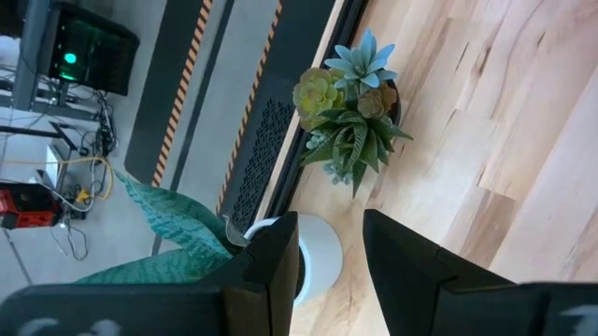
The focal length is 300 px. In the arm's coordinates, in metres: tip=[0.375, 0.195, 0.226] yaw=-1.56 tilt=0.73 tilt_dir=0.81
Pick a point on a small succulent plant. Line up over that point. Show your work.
Small succulent plant: at (351, 144)
Where the gripper would land: (439, 216)
Error right in the image ≈ -0.046 m
Error up in the image ≈ 0.061 m
Image right, in the arm's axes = (cos(yaw), sin(yaw)) = (cos(-1.56), sin(-1.56)) = (0.011, -1.000)
Image up, in the arm's axes = (-sin(yaw), cos(yaw)) = (1.000, 0.011)
Move = error right × image right + error up × image up = -0.046 × (0.011, -1.000) + 0.061 × (1.000, 0.011) = (0.060, 0.047) m
New position = tip + move = (0.375, 0.195) + (0.060, 0.047) = (0.435, 0.242) m
Length of the move = √(0.060² + 0.047²) = 0.076 m
Already lined up (within 0.02 m)? 0.076 ≥ 0.02, so no
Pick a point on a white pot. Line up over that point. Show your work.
White pot: at (320, 247)
Where the gripper would land: (439, 216)
Error right in the image ≈ -0.113 m
Error up in the image ≈ -0.033 m
Image right, in the arm's axes = (cos(yaw), sin(yaw)) = (cos(-1.56), sin(-1.56)) = (0.011, -1.000)
Image up, in the arm's axes = (-sin(yaw), cos(yaw)) = (1.000, 0.011)
Move = error right × image right + error up × image up = -0.113 × (0.011, -1.000) + (-0.033) × (1.000, 0.011) = (-0.034, 0.113) m
New position = tip + move = (0.375, 0.195) + (-0.034, 0.113) = (0.341, 0.308) m
Length of the move = √((-0.034)² + 0.113²) = 0.118 m
Already lined up (within 0.02 m)? 0.118 ≥ 0.02, so no
